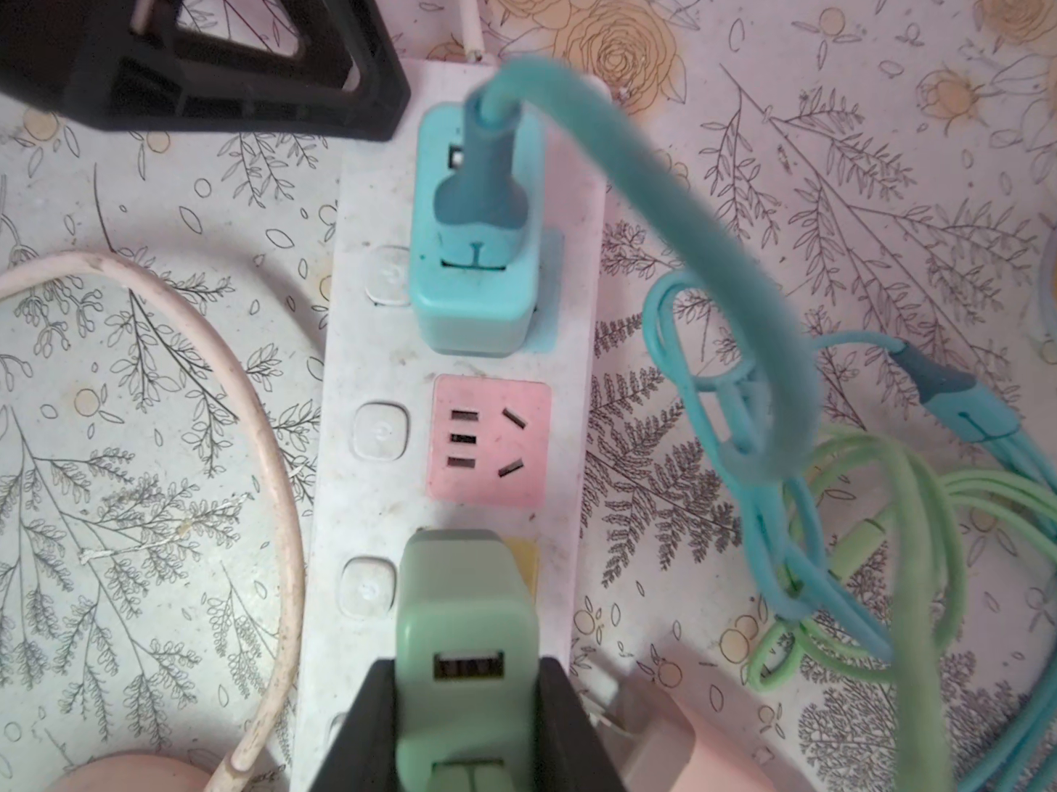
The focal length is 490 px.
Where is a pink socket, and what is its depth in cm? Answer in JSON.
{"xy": [492, 444], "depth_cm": 14.0}
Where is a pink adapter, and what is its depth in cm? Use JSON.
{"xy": [684, 772], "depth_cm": 14.3}
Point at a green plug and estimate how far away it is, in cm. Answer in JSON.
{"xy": [464, 636], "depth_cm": 8.1}
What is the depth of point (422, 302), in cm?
9.5
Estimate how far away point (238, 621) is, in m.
0.170
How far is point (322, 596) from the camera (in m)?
0.140
